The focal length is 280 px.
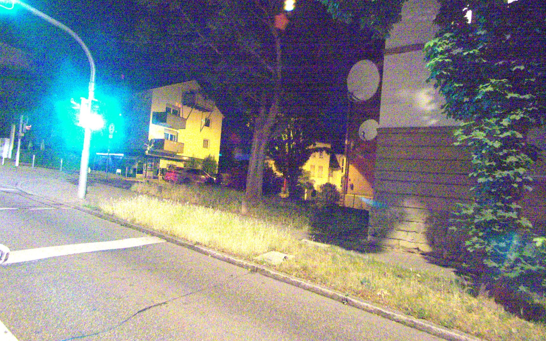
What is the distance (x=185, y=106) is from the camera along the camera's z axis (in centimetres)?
3316

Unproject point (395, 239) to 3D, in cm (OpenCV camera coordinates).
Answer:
(302, 164, 690)

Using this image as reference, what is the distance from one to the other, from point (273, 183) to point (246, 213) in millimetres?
11745

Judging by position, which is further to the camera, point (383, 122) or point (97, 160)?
point (97, 160)

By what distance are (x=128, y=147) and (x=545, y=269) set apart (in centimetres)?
3378

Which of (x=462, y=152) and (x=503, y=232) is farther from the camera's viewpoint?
(x=462, y=152)

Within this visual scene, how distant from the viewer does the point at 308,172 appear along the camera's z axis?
39.1 m

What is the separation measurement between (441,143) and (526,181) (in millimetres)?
3113

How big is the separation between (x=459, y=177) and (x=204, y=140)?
107 ft

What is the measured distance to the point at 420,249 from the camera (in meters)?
6.60

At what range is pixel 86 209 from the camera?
7.51m

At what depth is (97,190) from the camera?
11796mm

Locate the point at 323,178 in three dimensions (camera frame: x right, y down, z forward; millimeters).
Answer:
(7636, 1151, 42308)

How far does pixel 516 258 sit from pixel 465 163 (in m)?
3.28

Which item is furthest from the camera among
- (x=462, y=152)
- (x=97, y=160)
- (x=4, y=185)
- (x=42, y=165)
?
(x=97, y=160)

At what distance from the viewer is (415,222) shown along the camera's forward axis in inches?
263

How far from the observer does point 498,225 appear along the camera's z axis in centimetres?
373

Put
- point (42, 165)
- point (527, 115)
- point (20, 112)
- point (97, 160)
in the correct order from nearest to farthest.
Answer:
1. point (527, 115)
2. point (20, 112)
3. point (42, 165)
4. point (97, 160)

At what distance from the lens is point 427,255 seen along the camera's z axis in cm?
658

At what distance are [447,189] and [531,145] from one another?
2545 mm

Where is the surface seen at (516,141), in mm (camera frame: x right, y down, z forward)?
(3323, -373, 3841)

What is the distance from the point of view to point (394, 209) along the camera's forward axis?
697cm

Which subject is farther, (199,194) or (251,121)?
(251,121)
